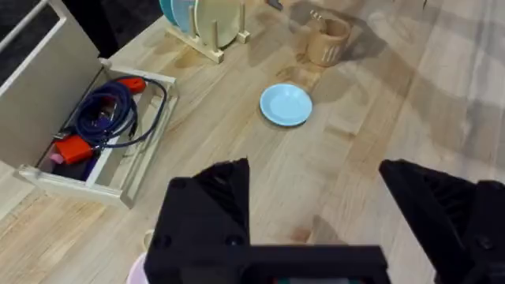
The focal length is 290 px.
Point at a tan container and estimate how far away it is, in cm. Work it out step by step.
Position in the image: (327, 43)
Edges: (311, 34), (344, 47)
Span in the image = √((344 - 311)² + (47 - 34)²) = 35 px
Physical span ≈ 5.9 cm
Distance from the camera = focal length × physical span / span in the image = 290 × 5.9 / 35 = 48.9 cm
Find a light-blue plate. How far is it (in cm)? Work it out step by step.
Position in the image: (285, 101)
Edges: (259, 104), (312, 104)
Span in the image = 312 - 259 = 53 px
Physical span ≈ 7.9 cm
Distance from the camera = focal length × physical span / span in the image = 290 × 7.9 / 53 = 43.2 cm
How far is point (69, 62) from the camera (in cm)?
35.0
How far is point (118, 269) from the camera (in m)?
0.31
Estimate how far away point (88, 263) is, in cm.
31.6
